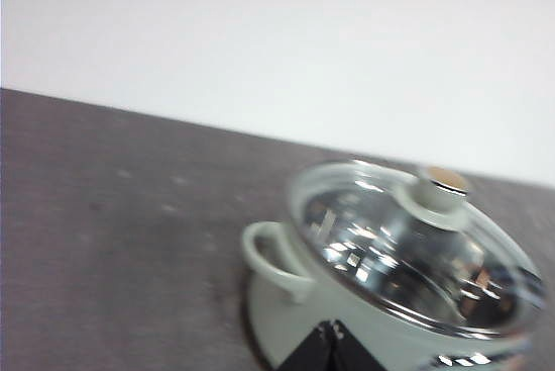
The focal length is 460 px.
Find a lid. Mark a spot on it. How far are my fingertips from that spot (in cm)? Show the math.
Where the fingertips would meet: at (330, 335), depth ≈ 13.3 cm
Lid: at (420, 280), depth ≈ 50.8 cm
Forward = object depth - fingertip depth = 50.8 - 13.3 = 37.5 cm
Right of the fingertips ≈ 10.0 cm
Down from the fingertips ≈ 1.5 cm
Distance = sqrt(forward^2 + right^2 + down^2) = sqrt(37.5^2 + 10.0^2 + 1.5^2) = 38.8 cm
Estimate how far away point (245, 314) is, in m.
0.447
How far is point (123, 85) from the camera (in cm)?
69.9
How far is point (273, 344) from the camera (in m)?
0.370
